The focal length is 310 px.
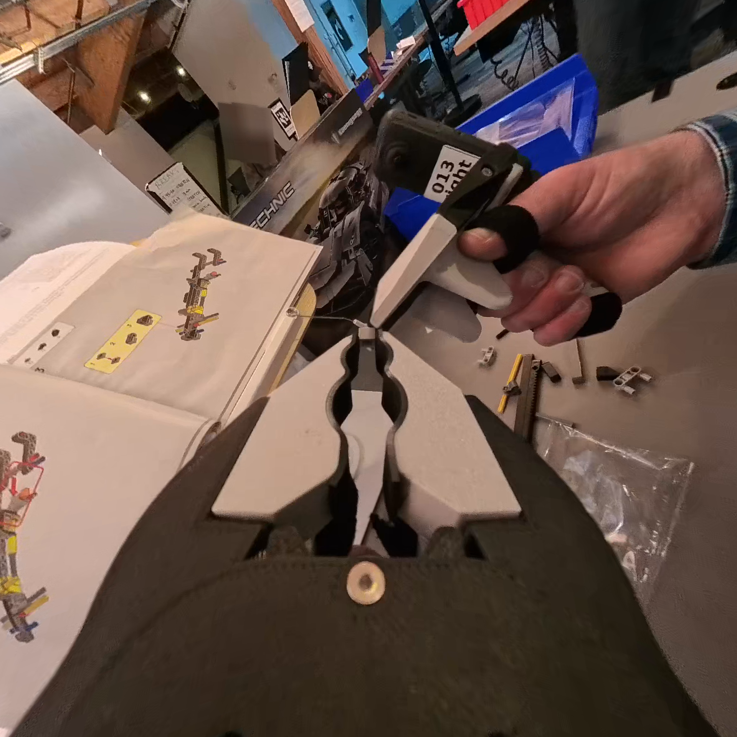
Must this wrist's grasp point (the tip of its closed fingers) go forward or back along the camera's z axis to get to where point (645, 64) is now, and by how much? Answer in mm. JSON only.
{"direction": "forward", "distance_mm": 883}

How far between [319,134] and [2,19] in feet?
15.712

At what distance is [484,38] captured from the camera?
1301mm

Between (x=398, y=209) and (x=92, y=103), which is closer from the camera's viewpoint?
(x=398, y=209)

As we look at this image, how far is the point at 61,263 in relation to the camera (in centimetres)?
36.4

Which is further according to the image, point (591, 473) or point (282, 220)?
point (282, 220)

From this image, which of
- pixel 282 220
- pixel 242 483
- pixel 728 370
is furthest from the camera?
pixel 282 220

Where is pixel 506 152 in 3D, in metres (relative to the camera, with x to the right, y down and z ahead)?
(0.077, -0.120, 0.172)

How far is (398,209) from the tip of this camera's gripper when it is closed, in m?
0.476

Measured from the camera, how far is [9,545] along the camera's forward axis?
198mm

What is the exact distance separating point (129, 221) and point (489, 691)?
4.889 meters

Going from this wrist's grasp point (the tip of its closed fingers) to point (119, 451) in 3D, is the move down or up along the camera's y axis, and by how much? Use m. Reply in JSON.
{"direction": "down", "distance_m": 0.074}

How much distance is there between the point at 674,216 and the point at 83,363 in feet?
1.428

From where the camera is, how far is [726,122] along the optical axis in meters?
0.160

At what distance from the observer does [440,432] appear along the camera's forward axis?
0.082 m

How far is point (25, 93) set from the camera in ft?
10.000

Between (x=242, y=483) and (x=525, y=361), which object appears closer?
(x=242, y=483)

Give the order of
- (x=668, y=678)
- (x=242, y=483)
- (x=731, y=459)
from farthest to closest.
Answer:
1. (x=731, y=459)
2. (x=242, y=483)
3. (x=668, y=678)

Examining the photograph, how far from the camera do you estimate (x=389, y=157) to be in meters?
0.228

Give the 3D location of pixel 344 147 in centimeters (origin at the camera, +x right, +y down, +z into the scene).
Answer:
(-3.9, -36.9, 51.7)

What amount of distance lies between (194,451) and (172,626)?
7.88 inches

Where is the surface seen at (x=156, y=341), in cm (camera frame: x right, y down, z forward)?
(-20.0, -2.6, 29.2)

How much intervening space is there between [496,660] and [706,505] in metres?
0.251

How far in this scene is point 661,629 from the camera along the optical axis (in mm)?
177

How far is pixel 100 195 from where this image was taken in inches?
135.81

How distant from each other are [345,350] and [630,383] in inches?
10.51

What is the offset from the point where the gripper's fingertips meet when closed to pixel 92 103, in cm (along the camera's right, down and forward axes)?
(-397.7, -379.6, 430.1)
